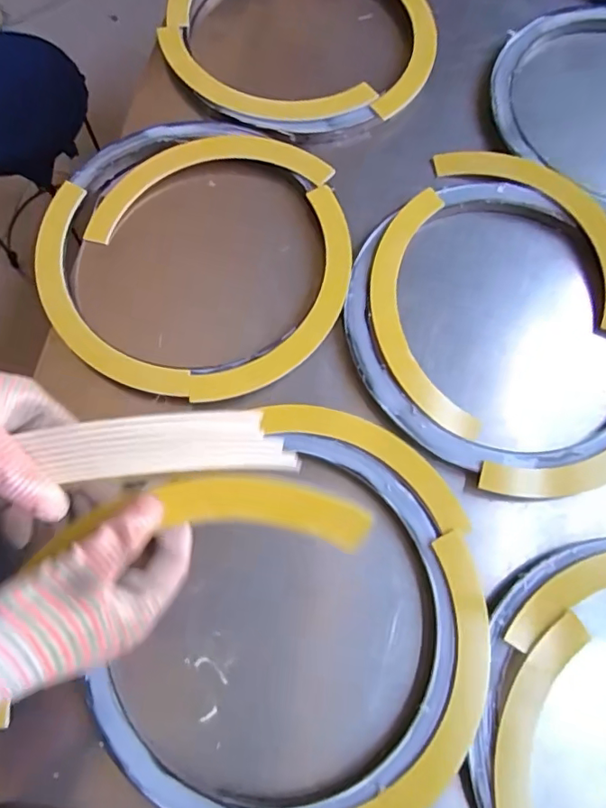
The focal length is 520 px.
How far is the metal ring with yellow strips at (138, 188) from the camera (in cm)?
57.2
